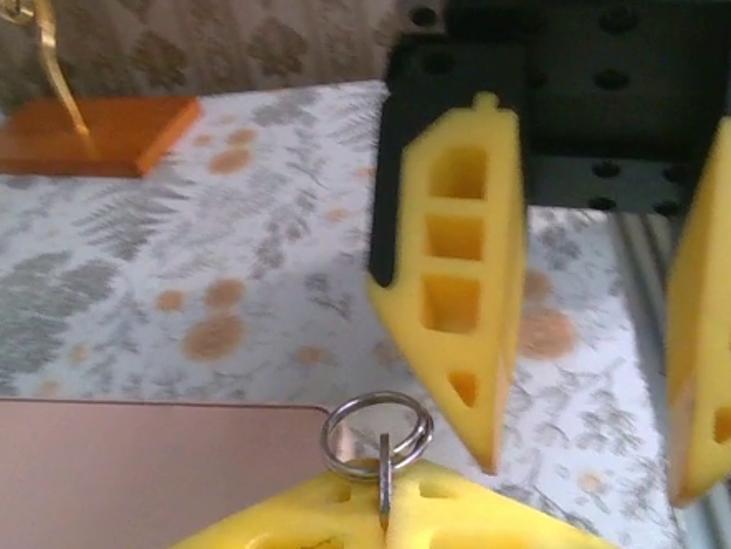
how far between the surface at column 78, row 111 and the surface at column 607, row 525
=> 591 mm
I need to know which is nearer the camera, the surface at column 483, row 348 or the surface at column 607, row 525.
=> The surface at column 483, row 348
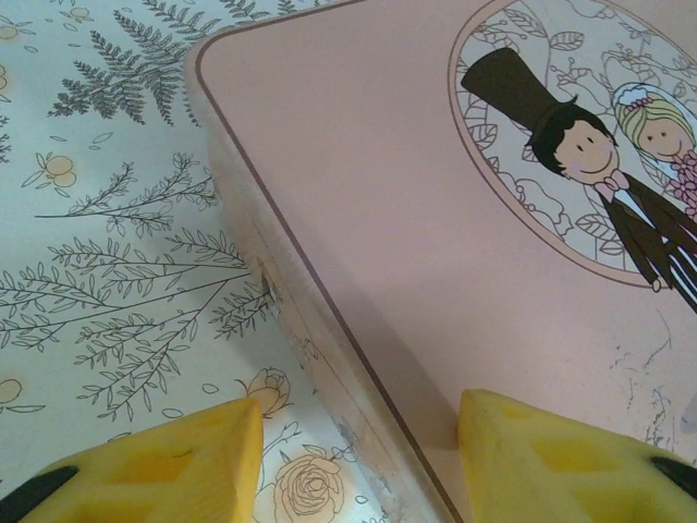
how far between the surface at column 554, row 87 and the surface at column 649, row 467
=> 121 mm
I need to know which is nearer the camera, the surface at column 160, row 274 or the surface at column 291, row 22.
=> The surface at column 291, row 22
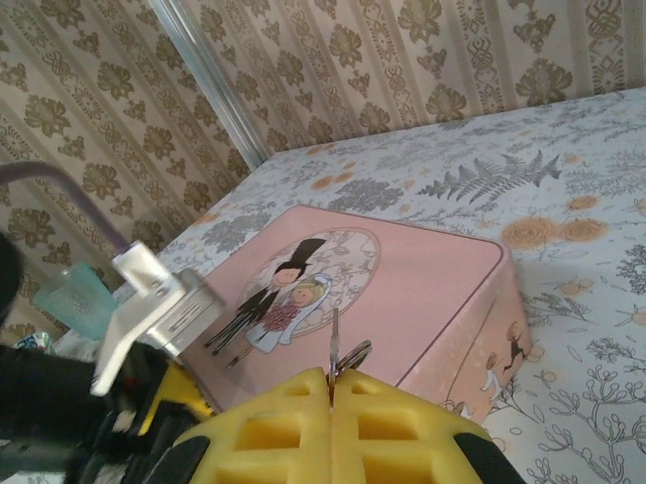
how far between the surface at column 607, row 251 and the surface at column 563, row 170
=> 131 mm
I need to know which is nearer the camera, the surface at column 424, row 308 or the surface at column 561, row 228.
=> The surface at column 424, row 308
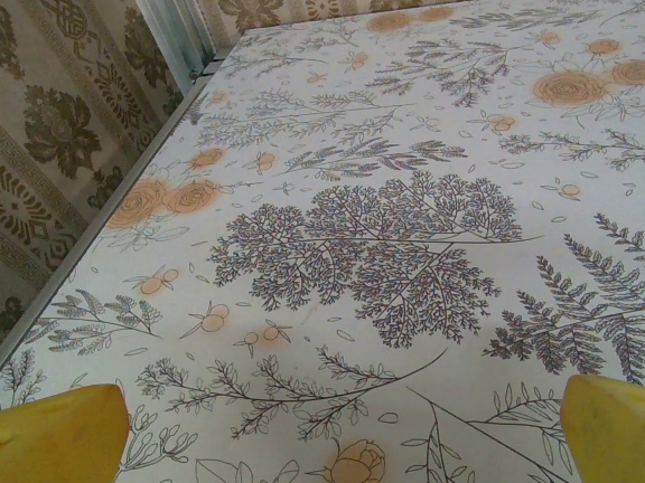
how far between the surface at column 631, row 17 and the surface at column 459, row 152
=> 189 mm
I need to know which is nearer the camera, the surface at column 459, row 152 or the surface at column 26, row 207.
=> The surface at column 459, row 152
